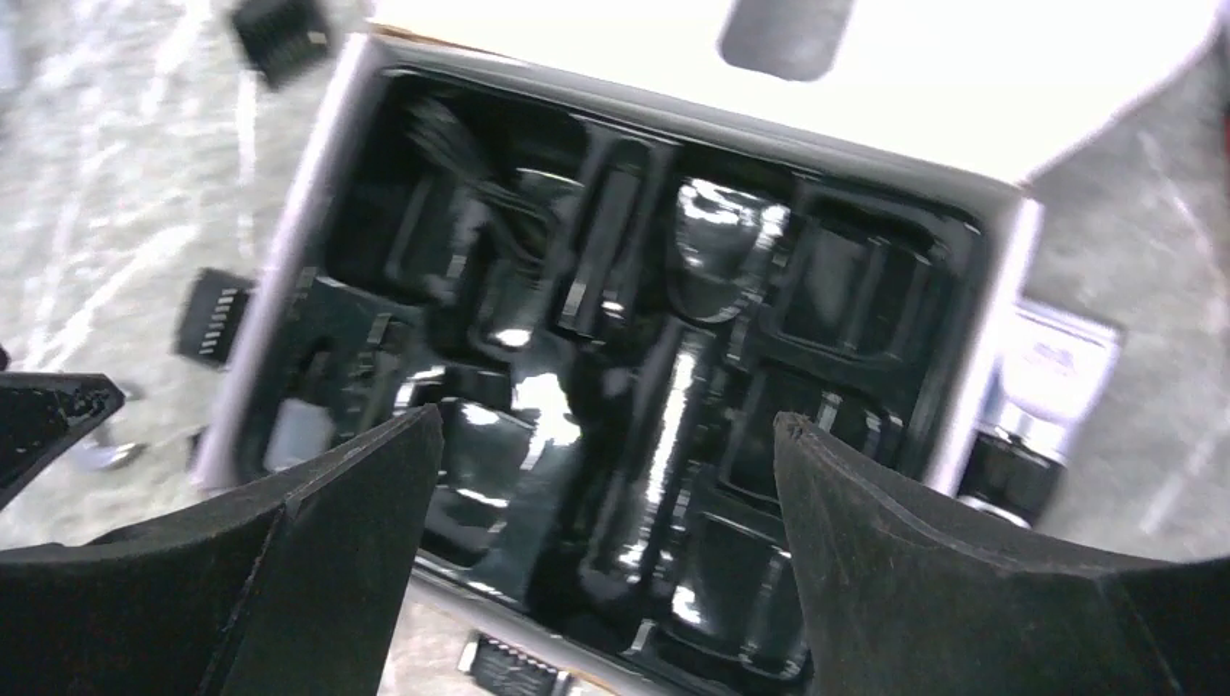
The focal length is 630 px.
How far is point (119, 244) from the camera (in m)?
0.36
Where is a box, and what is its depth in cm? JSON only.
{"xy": [212, 319], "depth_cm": 32.6}
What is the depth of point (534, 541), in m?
0.24
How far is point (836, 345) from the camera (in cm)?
22.3
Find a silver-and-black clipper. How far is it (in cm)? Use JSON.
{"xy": [1033, 384], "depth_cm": 22.2}
